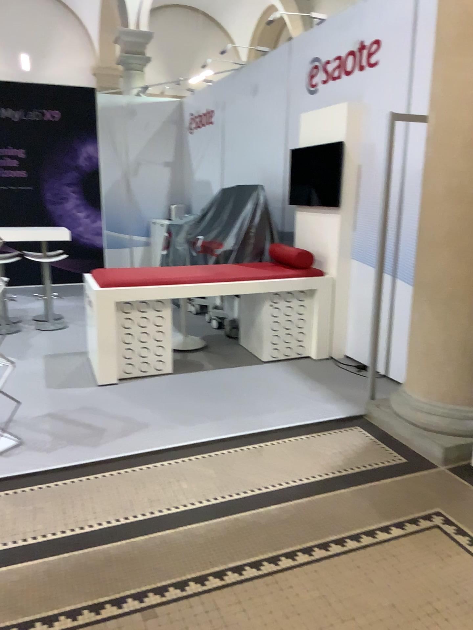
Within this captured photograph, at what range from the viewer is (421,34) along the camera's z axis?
3.57 m

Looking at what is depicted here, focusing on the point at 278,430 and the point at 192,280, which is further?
the point at 192,280

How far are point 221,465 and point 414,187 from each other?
2.34 m

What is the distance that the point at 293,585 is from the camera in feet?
6.57

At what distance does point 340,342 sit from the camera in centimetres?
472

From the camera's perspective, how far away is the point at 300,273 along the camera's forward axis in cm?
452

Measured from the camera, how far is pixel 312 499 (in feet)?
8.46

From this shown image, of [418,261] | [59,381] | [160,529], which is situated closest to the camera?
[160,529]

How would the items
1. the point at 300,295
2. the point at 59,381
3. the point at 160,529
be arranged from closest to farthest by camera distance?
the point at 160,529
the point at 59,381
the point at 300,295

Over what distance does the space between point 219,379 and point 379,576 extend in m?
2.27

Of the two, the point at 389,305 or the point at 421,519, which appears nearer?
the point at 421,519

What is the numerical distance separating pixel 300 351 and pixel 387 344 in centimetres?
133

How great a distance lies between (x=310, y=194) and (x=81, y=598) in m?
3.61

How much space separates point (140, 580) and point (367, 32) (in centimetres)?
414

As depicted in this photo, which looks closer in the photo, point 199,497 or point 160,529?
point 160,529

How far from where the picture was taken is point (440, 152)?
2.83 m

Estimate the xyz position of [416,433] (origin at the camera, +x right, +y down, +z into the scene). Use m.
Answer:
(1.06, 0.74, 3.08)

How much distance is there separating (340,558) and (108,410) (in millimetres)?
1926

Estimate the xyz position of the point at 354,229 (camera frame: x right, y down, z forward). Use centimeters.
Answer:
(100, -67, 441)

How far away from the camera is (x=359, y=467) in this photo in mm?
2857

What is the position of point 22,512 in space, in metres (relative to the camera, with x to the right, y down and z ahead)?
(-0.99, 0.95, 2.43)

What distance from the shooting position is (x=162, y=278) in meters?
4.30

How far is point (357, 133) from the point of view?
4.25 meters
